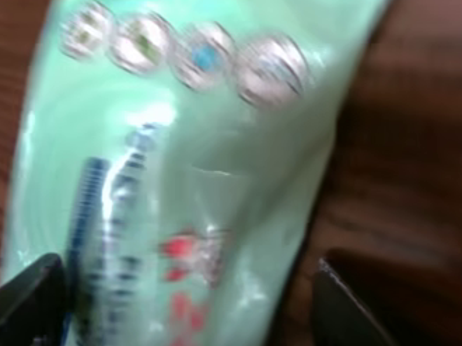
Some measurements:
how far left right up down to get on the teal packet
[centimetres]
0.5 centimetres right; 5.1 centimetres up
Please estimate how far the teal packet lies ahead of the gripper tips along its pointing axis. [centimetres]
2.0 centimetres
